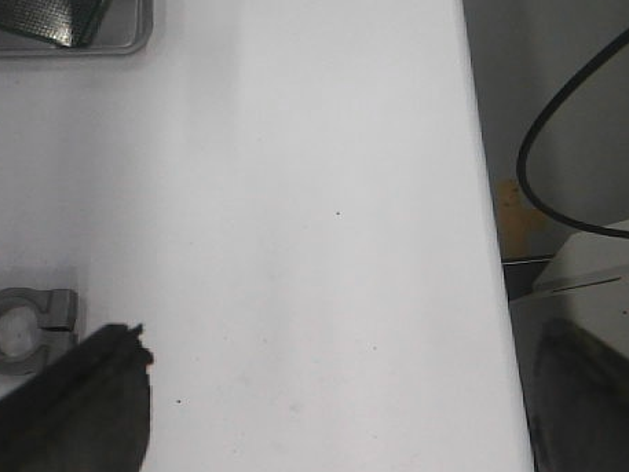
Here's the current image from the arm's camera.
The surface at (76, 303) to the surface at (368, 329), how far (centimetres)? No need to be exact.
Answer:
They're about 14 cm apart.
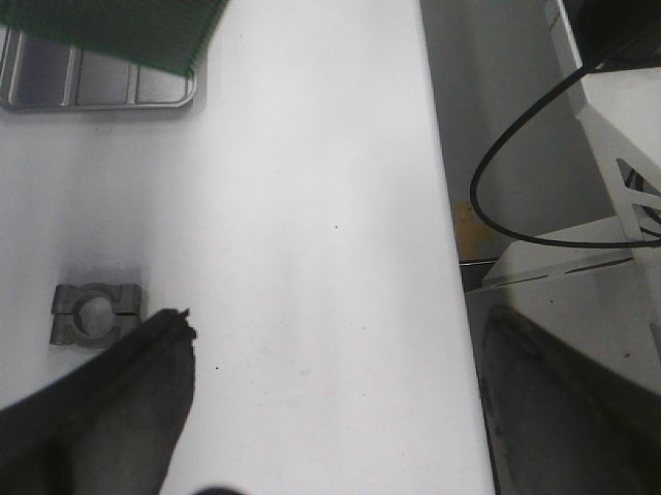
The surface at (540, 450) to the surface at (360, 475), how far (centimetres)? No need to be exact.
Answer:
They're about 24 cm apart.
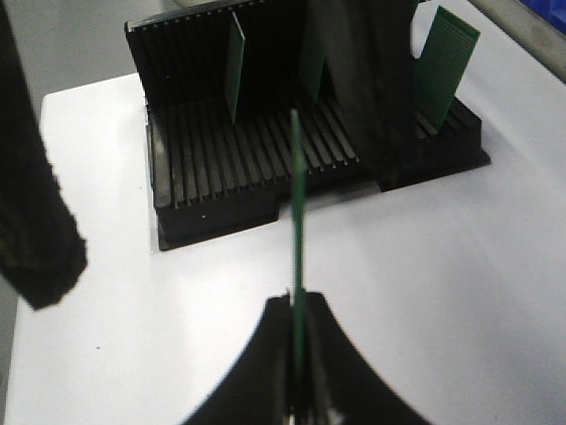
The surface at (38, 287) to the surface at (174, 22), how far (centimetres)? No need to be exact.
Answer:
They're about 37 cm apart.
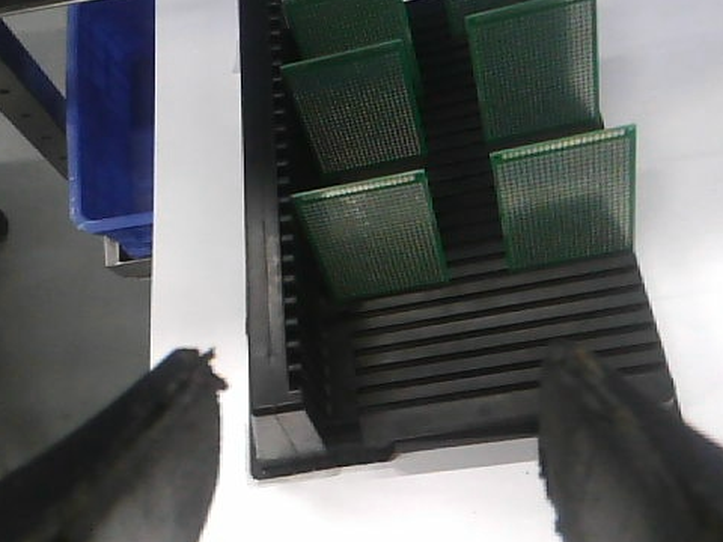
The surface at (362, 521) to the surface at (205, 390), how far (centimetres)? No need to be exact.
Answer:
They're about 26 cm apart.
